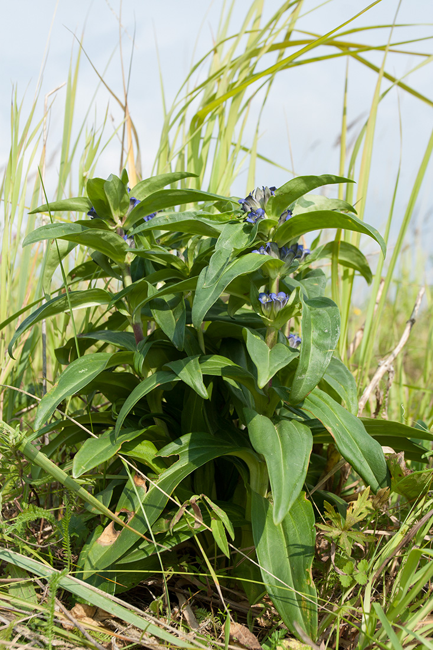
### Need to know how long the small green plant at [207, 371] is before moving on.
33.0 centimetres

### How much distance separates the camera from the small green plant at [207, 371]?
42.8 centimetres

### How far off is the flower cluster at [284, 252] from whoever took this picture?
44.8 centimetres

